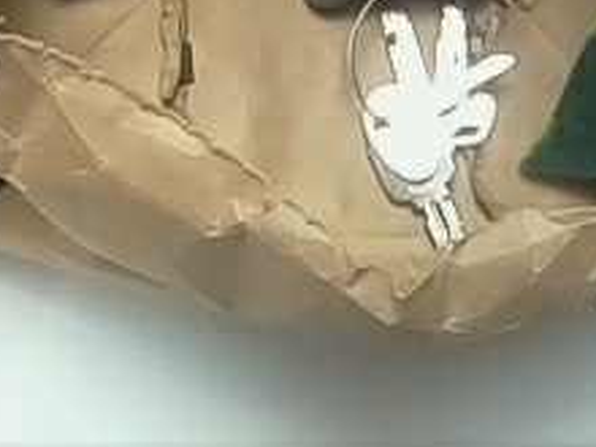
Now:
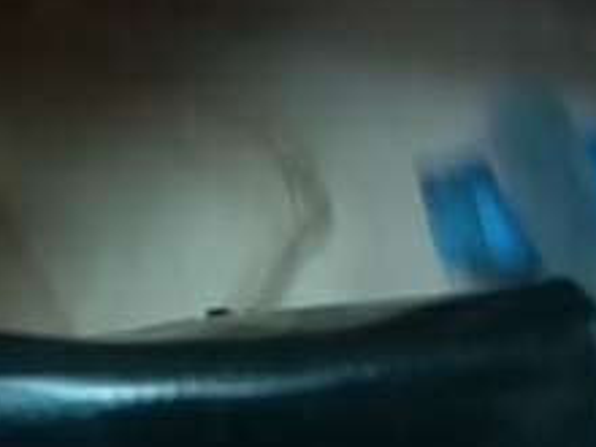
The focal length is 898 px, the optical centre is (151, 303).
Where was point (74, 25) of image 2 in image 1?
out of view
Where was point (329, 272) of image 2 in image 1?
out of view
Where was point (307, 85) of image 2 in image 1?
out of view
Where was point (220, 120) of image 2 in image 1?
out of view
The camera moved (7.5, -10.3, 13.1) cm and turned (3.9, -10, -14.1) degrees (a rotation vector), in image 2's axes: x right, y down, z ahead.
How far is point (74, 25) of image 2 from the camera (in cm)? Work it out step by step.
Match in image 1: out of view, so can't triangulate
Depth: about 17.9 cm
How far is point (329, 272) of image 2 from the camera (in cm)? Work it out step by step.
Match in image 1: out of view, so can't triangulate
Depth: about 16.7 cm
